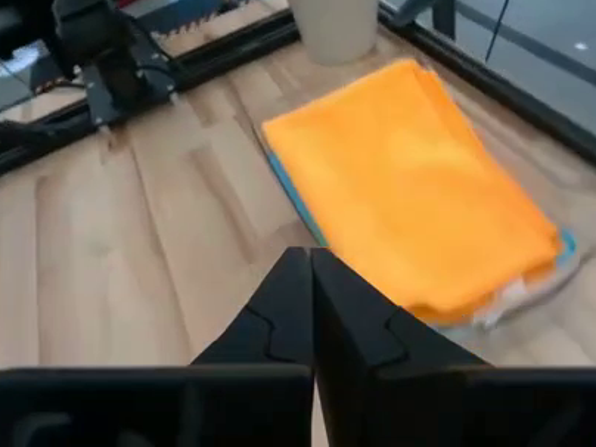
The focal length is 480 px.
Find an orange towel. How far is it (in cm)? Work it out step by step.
Pixel: (431, 223)
Edges: (330, 94), (491, 300)
Span in pixels = √((491 - 330)² + (300 - 94)²) = 261 px
True span ≈ 20.6 cm
Depth = focal length × true span / span in pixels = 480 × 20.6 / 261 = 37.9 cm
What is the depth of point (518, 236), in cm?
32.6
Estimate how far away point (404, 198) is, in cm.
36.9
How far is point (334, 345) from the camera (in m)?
0.08
